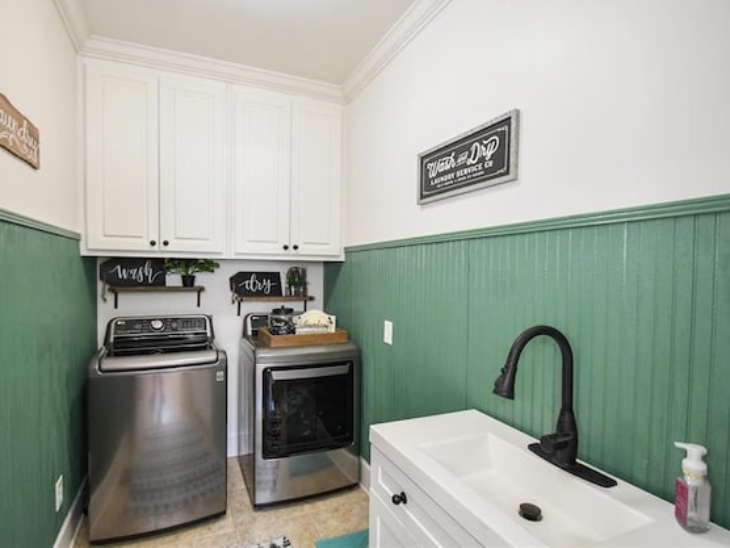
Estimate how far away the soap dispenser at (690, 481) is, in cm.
79.6
